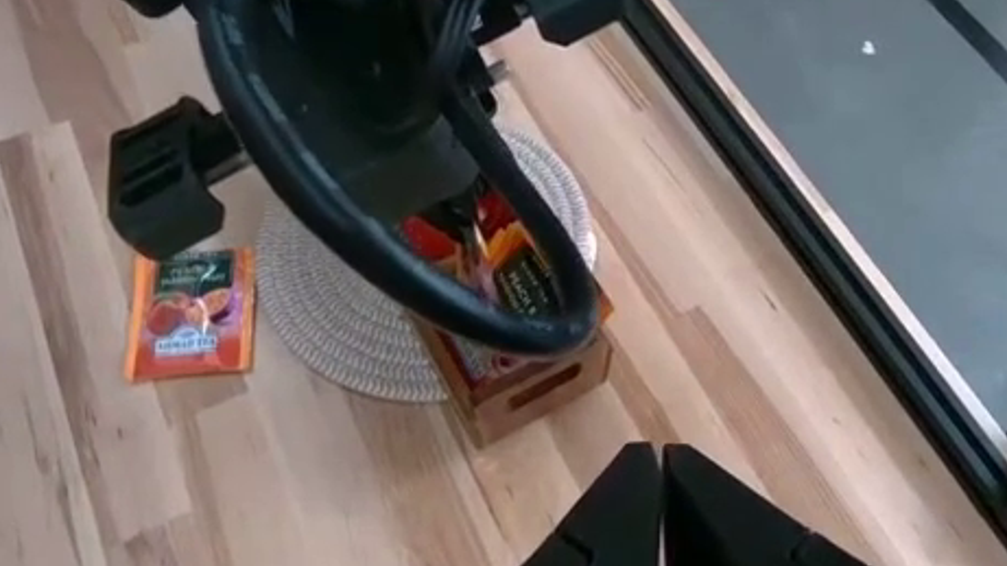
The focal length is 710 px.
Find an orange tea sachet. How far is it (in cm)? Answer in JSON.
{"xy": [191, 289], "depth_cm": 39.9}
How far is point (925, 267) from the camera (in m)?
1.438
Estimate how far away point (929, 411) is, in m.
0.393
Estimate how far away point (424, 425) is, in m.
0.380
